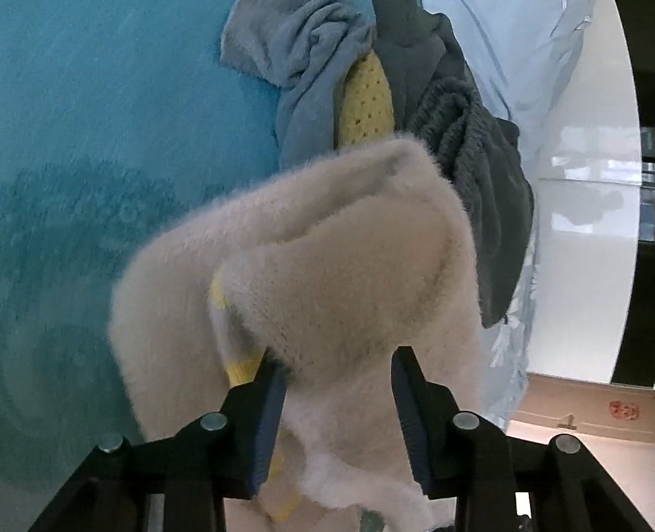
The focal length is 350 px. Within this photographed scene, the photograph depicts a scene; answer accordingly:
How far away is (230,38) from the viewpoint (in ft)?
0.512

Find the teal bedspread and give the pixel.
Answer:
(55, 104)

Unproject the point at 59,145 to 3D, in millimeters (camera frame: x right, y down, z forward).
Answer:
(-106, -48, 102)

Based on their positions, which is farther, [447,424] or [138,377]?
[138,377]

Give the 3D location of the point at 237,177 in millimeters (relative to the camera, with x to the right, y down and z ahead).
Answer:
(-48, -47, 179)

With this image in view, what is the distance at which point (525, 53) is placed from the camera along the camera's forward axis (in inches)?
16.98

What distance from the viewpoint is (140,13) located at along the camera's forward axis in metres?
0.113

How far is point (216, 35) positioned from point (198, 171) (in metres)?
0.076

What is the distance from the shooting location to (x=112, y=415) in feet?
0.425

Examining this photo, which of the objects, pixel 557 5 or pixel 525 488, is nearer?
pixel 525 488

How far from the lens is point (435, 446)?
0.069 meters

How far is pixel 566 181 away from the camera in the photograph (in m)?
1.122

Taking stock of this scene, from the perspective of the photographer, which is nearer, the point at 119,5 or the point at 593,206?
the point at 119,5

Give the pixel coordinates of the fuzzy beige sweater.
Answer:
(317, 274)

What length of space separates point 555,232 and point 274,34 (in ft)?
4.613

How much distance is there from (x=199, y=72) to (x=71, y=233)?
0.098m

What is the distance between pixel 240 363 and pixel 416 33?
0.765ft

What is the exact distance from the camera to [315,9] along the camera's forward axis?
0.564ft

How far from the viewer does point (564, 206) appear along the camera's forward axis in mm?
1153
